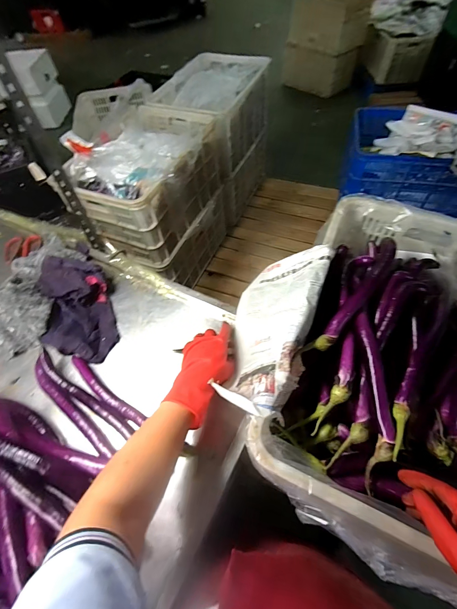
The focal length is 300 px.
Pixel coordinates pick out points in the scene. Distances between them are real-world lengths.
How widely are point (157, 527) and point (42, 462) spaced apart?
0.195 meters

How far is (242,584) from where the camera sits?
196 millimetres

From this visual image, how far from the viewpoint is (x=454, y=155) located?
120.7 centimetres

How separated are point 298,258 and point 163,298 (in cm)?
31.1

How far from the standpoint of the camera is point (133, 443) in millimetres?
366

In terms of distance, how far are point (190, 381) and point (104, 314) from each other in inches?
12.18

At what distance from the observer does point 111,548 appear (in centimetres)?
26.0

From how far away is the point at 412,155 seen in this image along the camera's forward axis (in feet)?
4.210

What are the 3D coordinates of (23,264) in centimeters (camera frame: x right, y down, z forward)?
(-48.3, -9.4, 69.4)

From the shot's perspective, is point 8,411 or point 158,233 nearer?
point 8,411

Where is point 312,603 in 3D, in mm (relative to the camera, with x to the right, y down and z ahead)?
(55, 196, 194)

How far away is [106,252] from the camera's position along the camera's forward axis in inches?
29.95

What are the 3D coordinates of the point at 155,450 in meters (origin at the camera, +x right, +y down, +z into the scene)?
(-0.089, 0.180, 0.364)

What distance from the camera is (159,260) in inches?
46.42

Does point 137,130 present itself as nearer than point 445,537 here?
No

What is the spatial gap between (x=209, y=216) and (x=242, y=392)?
3.567 ft

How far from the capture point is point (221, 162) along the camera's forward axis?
4.449ft

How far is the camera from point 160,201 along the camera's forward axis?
1.027m

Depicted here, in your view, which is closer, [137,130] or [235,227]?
[137,130]

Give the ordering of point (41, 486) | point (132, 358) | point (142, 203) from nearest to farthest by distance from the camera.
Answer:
point (41, 486), point (132, 358), point (142, 203)

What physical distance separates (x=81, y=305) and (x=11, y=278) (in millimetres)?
139

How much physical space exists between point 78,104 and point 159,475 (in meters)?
1.876

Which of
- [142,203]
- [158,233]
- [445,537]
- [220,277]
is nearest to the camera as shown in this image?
[445,537]
